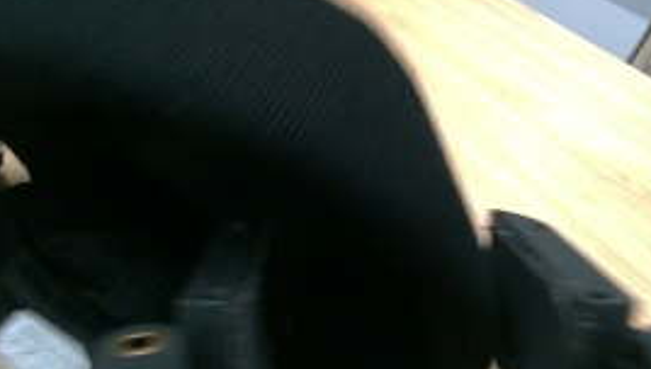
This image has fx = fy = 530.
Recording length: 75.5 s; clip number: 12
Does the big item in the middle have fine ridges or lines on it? Yes, fine parallel lines run across it.
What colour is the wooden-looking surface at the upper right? Light tan
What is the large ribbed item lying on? It seems to be lying on a pale wooden surface.
Tell me which of the spot at [224, 343] and the spot at [632, 71] sits nearer to the lens. Reply in plain English. Between the spot at [224, 343] and the spot at [632, 71], the one more in the foreground is the spot at [224, 343].
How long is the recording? 75.5 s
Estimate how far from the lens the spot @ [37, 358] is. [centimeters] Reply in plain English. The estimated depth of the spot @ [37, 358] from the camera is 15.6cm.
